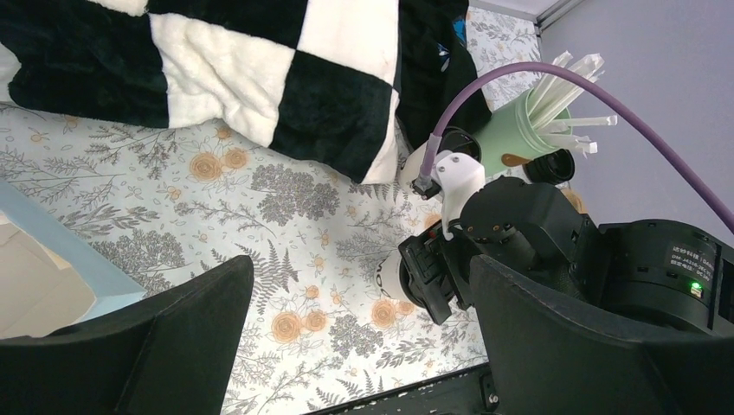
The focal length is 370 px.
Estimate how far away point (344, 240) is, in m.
0.560
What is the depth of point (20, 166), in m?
0.409
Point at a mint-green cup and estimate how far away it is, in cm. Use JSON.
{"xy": [511, 143], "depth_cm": 59.9}
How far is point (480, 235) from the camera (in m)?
0.259
